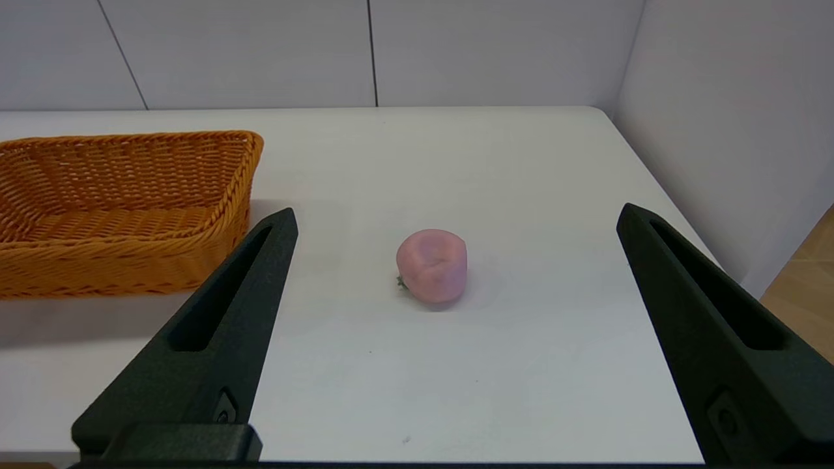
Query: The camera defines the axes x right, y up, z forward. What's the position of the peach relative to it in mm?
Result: (11, -25, 344)
